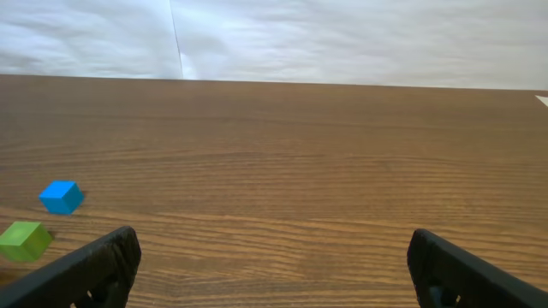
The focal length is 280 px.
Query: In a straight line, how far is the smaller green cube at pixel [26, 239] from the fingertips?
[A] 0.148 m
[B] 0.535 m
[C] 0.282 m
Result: [C]
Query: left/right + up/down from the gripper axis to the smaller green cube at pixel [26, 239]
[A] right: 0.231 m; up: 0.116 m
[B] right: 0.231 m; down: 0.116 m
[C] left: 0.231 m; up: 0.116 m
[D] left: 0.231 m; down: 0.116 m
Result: [D]
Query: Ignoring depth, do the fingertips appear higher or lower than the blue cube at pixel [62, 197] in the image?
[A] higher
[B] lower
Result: [B]
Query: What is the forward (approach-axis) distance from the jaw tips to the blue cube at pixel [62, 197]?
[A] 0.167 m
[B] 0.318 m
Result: [A]
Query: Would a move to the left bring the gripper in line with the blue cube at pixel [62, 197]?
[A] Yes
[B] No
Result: [A]
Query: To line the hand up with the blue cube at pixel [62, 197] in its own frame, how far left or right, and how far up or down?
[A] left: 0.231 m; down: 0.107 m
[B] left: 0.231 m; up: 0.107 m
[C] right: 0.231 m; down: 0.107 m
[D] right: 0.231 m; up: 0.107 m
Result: [A]
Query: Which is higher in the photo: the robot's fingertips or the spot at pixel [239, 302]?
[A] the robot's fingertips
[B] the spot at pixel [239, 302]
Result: [A]
